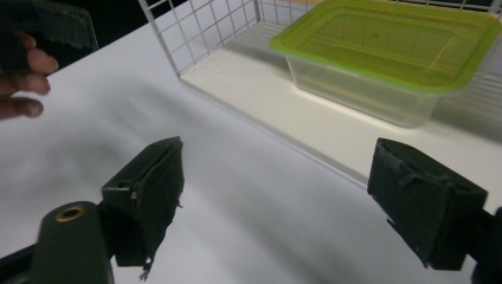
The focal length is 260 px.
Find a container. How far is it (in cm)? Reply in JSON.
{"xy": [384, 56], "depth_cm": 26.5}
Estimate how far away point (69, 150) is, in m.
0.29
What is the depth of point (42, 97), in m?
0.39
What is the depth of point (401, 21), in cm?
24.1
